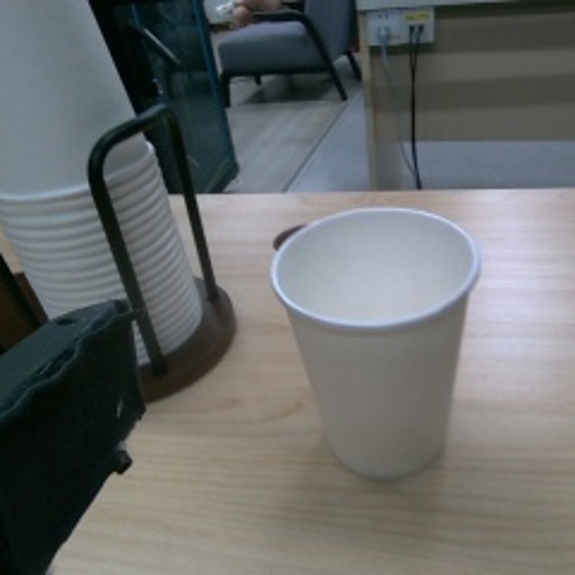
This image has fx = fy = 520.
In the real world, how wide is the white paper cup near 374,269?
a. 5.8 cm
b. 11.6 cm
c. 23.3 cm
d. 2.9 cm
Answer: a.
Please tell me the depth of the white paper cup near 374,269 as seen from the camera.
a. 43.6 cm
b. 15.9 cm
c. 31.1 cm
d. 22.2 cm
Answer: d.
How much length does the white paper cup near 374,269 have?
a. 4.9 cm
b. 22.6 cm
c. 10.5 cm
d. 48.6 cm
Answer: c.
